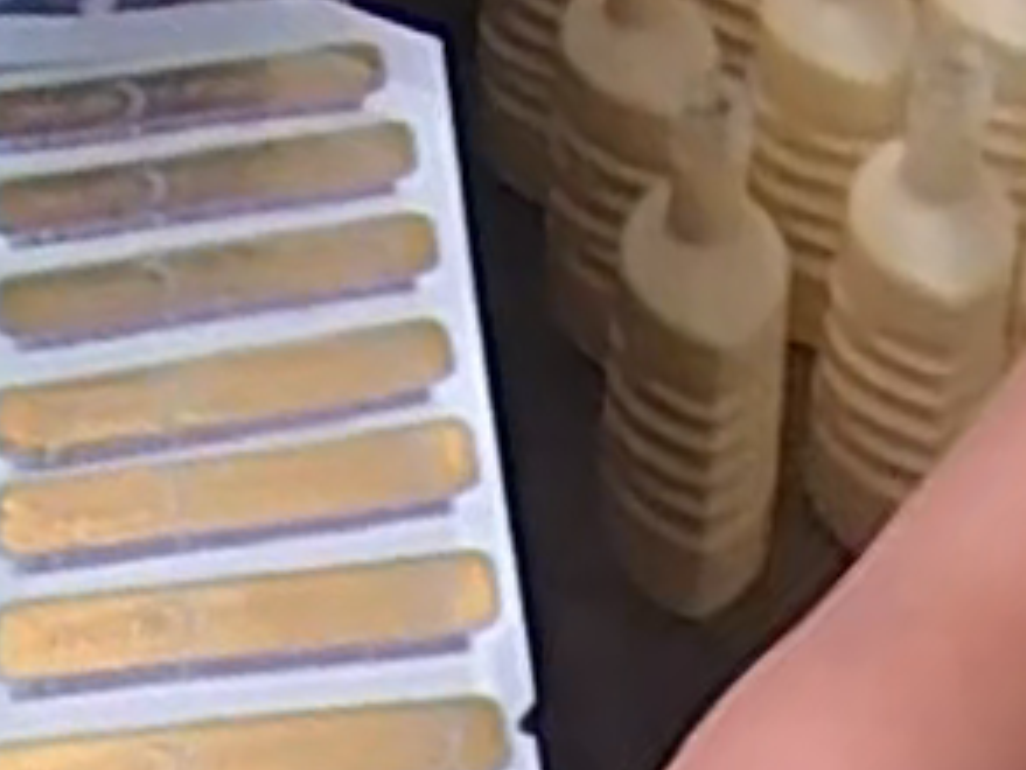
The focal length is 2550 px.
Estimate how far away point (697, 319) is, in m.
0.983
